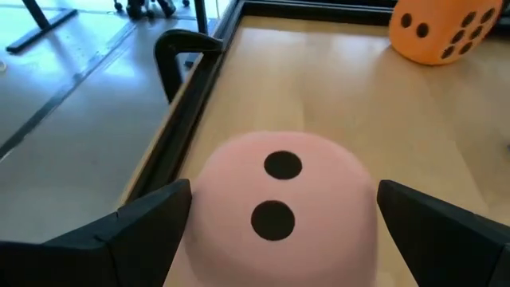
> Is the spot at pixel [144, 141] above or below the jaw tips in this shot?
In the shot, the spot at pixel [144, 141] is above the jaw tips.
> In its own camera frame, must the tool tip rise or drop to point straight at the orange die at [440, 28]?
In this camera frame, the fingers aim at the orange die at [440, 28] once they move up.
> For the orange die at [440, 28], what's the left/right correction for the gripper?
Compared with the fingertips, the orange die at [440, 28] sits off to the side by 204 mm right.
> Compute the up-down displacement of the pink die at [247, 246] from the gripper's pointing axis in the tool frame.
The vertical component of the pink die at [247, 246]'s offset from the gripper axis, in the wrist image, is 18 mm down.
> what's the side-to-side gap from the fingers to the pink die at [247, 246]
With respect to the gripper tips, the lateral displacement of the pink die at [247, 246] is 14 mm left.
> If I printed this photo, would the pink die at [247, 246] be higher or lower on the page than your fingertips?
In the photo, the pink die at [247, 246] appears lower than the fingertips.
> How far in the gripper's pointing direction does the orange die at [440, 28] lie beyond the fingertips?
Measured along the approach axis, the fingertips are short of the orange die at [440, 28] by 233 mm.
